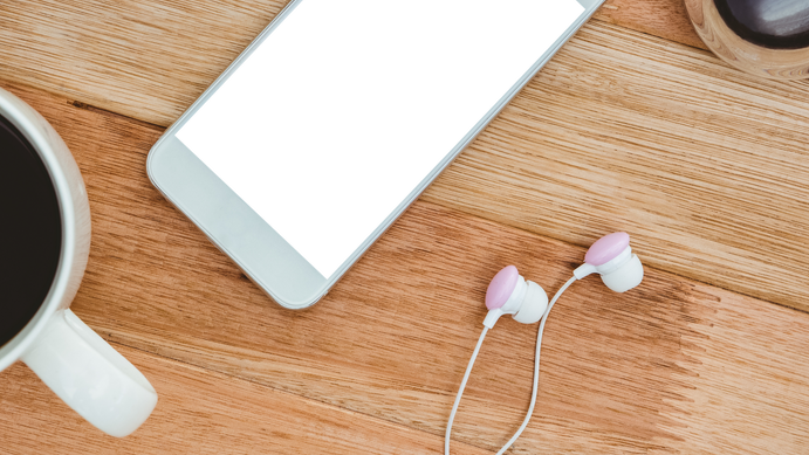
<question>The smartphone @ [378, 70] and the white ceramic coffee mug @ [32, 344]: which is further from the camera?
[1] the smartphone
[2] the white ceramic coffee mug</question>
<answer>1</answer>
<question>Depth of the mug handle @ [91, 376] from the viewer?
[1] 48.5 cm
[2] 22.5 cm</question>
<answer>2</answer>
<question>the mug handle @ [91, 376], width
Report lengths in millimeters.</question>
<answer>18 mm</answer>
